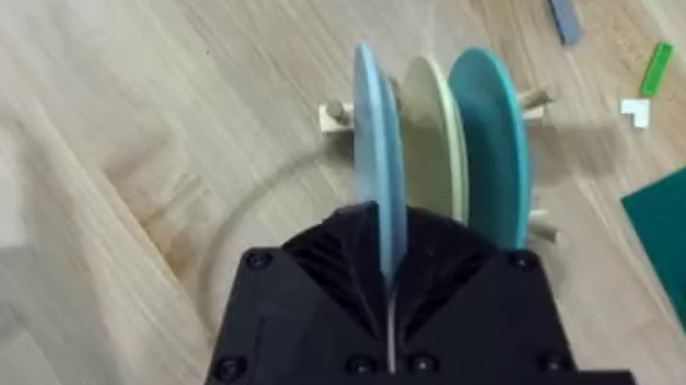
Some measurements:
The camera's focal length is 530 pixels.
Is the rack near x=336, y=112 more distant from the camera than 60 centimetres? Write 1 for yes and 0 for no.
0
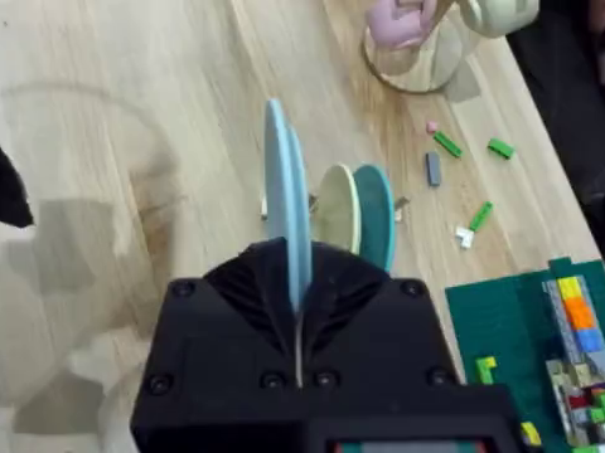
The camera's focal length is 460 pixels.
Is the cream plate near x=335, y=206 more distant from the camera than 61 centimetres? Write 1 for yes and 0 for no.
0
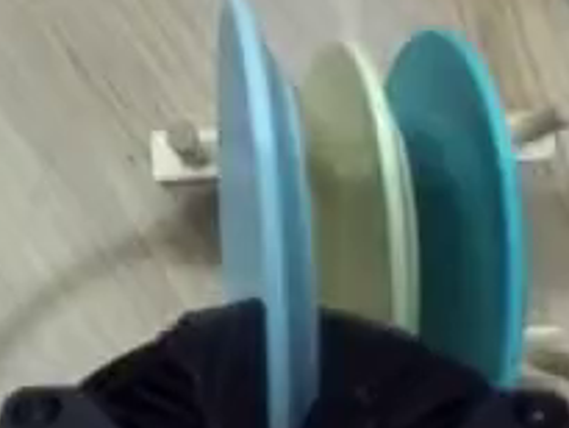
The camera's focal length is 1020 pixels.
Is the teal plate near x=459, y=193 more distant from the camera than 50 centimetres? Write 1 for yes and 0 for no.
0
